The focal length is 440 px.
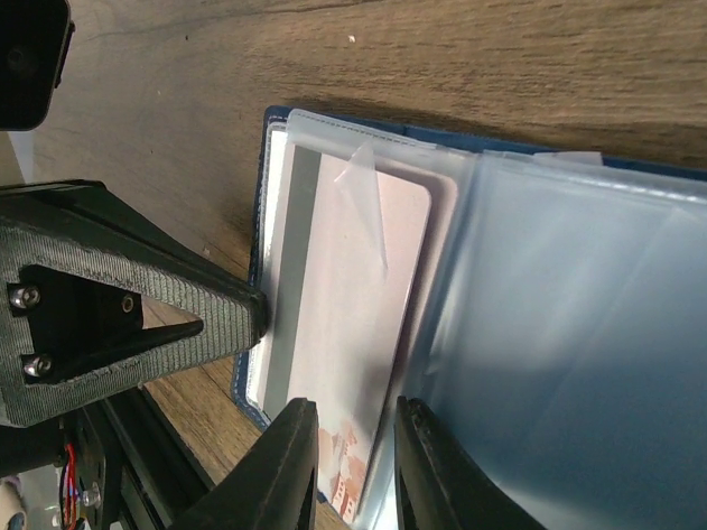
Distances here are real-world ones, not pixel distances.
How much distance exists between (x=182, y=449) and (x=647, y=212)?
0.716 ft

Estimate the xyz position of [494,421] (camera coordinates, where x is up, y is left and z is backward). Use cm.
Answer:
(-3.0, -2.7, -8.3)

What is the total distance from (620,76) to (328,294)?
74 mm

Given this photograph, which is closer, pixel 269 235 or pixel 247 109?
pixel 269 235

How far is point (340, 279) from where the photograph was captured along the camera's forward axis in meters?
0.106

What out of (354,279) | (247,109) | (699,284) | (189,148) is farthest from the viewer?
(189,148)

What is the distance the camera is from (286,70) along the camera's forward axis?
138mm

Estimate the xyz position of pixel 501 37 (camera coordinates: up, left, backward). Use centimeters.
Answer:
(4.5, -3.0, -8.7)

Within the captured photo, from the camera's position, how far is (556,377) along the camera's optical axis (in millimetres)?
75

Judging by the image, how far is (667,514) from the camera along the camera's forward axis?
2.59 inches

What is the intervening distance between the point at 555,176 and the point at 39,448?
0.361 m

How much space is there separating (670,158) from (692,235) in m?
0.013

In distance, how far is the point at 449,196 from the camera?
0.284 ft

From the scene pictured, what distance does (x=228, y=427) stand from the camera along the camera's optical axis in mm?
169

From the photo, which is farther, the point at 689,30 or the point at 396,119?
the point at 396,119

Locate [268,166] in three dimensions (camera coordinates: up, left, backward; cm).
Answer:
(3.0, 2.6, -13.1)

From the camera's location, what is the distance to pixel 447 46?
96 mm

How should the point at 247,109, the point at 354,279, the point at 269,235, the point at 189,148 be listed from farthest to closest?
the point at 189,148, the point at 247,109, the point at 269,235, the point at 354,279

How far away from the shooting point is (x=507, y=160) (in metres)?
0.081

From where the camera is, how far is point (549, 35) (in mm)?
80

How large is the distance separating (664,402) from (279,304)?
9.3cm

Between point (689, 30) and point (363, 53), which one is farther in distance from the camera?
point (363, 53)

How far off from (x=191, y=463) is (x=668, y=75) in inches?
8.74
